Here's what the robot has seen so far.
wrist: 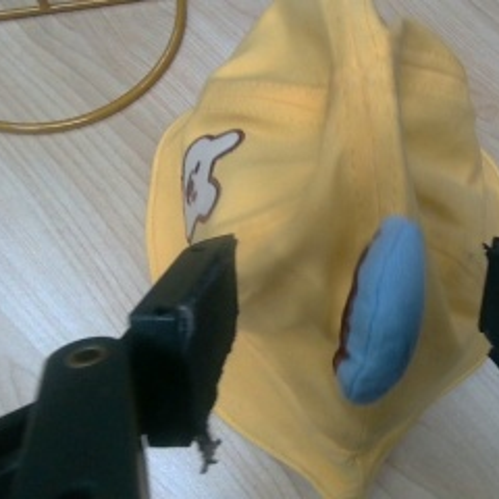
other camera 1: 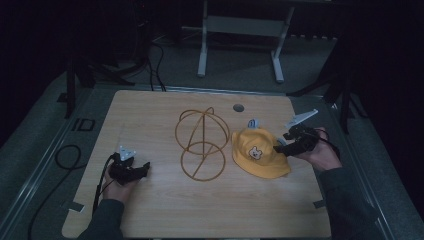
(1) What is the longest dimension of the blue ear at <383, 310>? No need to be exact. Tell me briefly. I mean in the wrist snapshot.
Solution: Roughly 4 cm.
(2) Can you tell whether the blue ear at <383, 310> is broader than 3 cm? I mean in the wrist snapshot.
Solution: No
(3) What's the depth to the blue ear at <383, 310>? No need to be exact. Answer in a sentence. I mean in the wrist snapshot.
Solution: I'd say 10 cm.
